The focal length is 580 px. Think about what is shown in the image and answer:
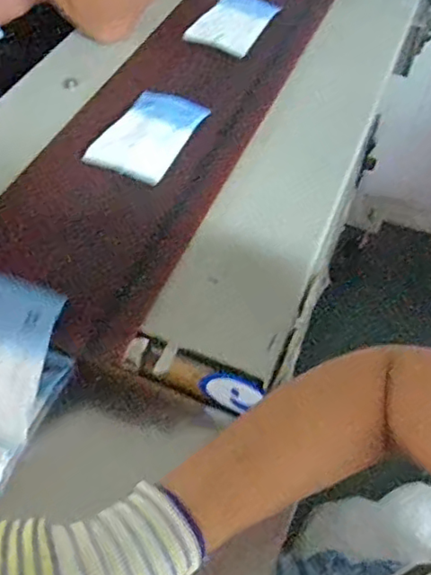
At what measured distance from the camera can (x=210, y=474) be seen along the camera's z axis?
0.370 metres

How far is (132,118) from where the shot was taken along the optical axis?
660 mm

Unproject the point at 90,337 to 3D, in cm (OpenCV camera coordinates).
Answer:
(-12.4, 4.8, 59.7)

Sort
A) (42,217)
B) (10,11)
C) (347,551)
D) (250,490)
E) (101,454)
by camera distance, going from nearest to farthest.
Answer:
(250,490) → (42,217) → (347,551) → (10,11) → (101,454)

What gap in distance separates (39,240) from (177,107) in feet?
0.728

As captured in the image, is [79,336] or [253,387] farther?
[79,336]

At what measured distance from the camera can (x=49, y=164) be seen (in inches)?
24.10

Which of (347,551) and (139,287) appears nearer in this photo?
(139,287)

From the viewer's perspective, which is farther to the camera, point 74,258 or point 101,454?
point 101,454

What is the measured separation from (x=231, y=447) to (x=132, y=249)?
0.282 meters

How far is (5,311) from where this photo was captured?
0.517 meters

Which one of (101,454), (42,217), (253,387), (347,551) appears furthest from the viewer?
(101,454)

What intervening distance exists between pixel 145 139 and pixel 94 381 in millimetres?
263

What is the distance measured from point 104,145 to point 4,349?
0.793 feet

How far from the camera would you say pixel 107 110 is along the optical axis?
2.218 feet

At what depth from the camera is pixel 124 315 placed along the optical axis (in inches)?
23.71

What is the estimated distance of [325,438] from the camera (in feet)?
1.211

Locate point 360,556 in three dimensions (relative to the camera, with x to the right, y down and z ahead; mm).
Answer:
(164, 301, 666)

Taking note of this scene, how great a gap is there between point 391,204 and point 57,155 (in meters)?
1.195

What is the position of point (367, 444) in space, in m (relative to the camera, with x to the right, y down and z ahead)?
(0.095, 0.097, 0.362)

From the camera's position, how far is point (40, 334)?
521 mm

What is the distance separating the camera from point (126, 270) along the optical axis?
603mm
